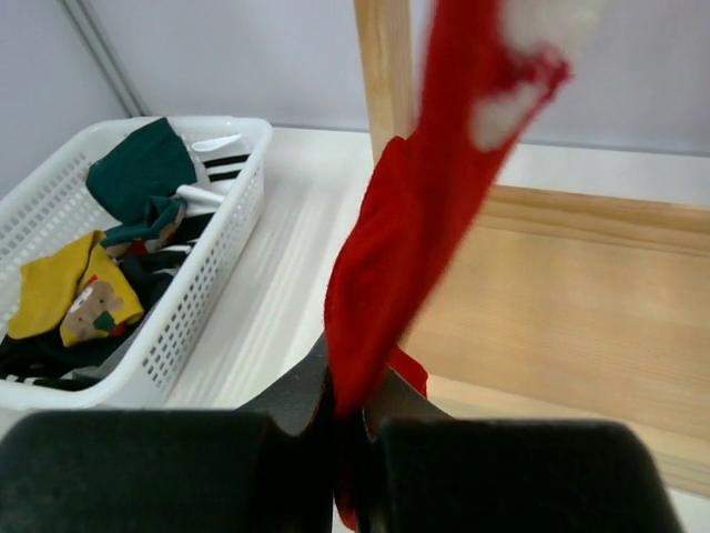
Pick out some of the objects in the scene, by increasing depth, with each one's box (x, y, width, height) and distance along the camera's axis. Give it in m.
- wooden frame: [354, 0, 356, 496]; 0.390 m
- yellow sock: [60, 245, 84, 101]; 0.391 m
- yellow sock: [8, 232, 96, 107]; 0.434 m
- white plastic basket: [0, 117, 272, 293]; 0.489 m
- dark green sock: [87, 118, 109, 107]; 0.493 m

